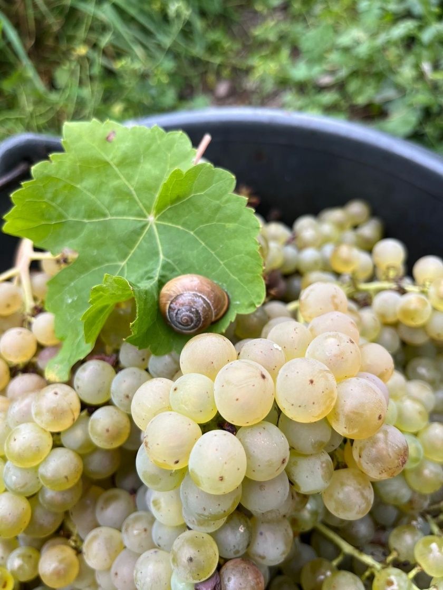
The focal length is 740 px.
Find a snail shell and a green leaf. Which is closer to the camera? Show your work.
Snail shell: at (192, 303), depth ≈ 20.0 cm
Green leaf: at (133, 232), depth ≈ 22.6 cm
Compare the depths: 20.0 < 22.6
Closer: snail shell
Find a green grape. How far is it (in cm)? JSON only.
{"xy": [243, 392], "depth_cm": 17.4}
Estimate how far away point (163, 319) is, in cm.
21.1
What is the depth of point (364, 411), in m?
0.180
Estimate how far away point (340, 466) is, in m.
0.195
